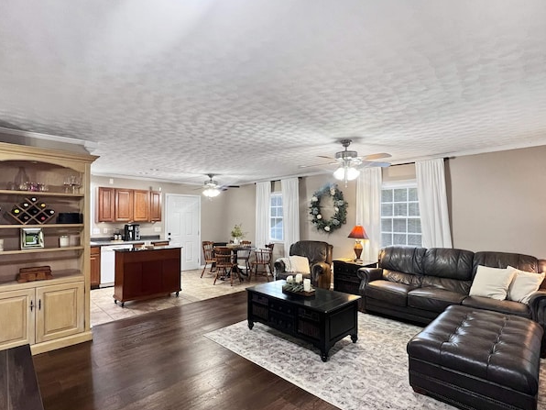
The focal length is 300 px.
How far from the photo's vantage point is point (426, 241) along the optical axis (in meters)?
5.00

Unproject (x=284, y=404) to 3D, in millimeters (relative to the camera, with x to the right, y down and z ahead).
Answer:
(96, 1668, 2466)

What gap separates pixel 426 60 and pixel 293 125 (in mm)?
1599

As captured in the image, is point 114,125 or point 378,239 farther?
point 378,239

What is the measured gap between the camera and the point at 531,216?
4127 mm

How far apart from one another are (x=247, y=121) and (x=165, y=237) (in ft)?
19.1

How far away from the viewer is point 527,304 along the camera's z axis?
3.40m

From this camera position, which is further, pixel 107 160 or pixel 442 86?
pixel 107 160

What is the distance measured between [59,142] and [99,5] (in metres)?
3.13

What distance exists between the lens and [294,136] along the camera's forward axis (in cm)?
384

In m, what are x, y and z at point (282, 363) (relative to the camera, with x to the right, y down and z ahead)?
(0.10, 1.68, 3.12)

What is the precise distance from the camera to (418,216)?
5340 millimetres

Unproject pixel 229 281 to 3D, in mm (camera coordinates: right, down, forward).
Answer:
(-1047, 1835, 7150)

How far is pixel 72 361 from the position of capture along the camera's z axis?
10.5 ft

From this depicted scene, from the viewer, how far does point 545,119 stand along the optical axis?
10.4 feet

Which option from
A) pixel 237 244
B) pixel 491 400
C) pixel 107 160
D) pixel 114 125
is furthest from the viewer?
pixel 237 244

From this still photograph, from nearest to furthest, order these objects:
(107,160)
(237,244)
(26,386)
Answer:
1. (26,386)
2. (107,160)
3. (237,244)

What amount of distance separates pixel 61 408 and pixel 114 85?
2.65 m

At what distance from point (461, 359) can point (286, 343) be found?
6.20 ft

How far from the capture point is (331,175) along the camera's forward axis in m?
6.51

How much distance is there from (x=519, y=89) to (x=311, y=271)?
4058mm

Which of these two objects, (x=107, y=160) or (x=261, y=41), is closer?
(x=261, y=41)

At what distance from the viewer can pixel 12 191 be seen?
10.9 ft
